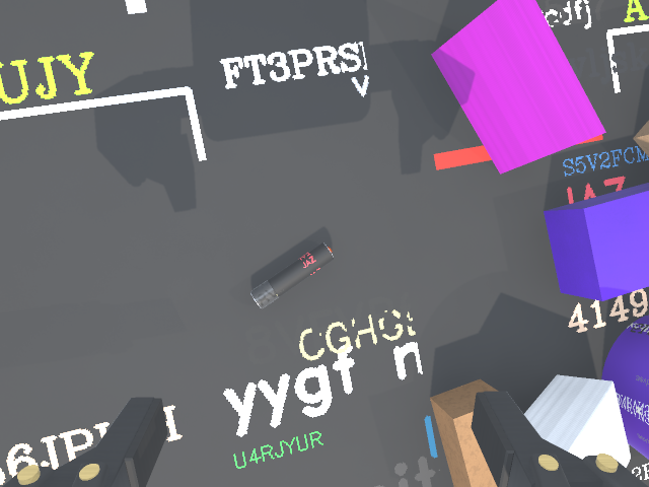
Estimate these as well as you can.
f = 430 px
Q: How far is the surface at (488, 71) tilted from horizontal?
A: 67°.
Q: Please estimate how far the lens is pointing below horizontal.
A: 80°.
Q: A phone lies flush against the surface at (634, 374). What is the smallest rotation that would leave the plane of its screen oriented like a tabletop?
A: 84°.
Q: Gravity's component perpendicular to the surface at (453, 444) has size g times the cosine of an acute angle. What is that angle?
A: 90°.
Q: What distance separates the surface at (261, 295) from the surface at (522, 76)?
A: 163 millimetres.
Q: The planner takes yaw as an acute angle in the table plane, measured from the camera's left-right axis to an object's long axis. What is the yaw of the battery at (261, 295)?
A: 34°.
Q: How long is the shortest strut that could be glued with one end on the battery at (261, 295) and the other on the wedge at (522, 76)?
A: 104 millimetres.
